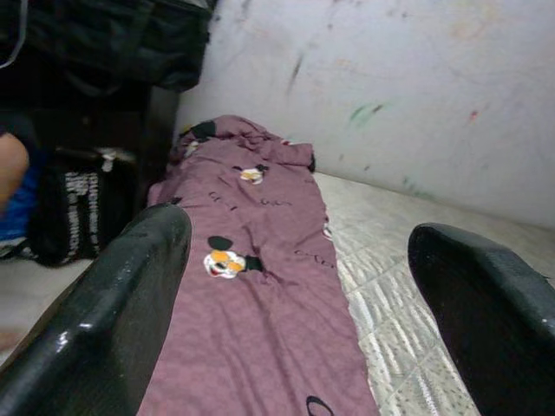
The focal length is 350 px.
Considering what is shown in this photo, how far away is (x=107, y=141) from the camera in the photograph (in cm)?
99.0

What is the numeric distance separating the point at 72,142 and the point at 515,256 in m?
1.119

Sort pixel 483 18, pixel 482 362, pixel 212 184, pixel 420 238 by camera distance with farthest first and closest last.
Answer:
pixel 483 18 → pixel 212 184 → pixel 420 238 → pixel 482 362

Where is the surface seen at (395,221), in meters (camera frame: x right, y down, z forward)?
(0.392, 0.051, 1.206)

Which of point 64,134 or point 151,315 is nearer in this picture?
point 151,315

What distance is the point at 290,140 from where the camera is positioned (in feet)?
4.604

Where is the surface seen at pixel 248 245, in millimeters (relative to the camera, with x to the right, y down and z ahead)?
(-72, 87, 783)

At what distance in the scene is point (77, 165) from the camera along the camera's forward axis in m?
1.018

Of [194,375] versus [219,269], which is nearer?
[194,375]

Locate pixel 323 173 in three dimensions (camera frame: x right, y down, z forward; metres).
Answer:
(0.175, -0.134, 1.435)

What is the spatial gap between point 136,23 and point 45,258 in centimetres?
75.1

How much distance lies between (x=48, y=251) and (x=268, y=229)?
72.2cm

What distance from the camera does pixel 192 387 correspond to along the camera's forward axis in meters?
0.457

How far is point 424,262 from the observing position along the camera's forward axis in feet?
0.306

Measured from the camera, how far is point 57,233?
105.9 cm

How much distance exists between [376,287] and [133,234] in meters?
0.801

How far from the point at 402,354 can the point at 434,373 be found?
0.059m

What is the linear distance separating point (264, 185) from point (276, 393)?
66.7cm

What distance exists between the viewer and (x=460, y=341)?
0.078m

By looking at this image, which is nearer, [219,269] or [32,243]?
[219,269]

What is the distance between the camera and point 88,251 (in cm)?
111.8

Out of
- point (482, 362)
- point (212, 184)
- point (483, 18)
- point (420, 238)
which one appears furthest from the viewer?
point (483, 18)

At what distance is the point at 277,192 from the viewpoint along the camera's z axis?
104.5 cm
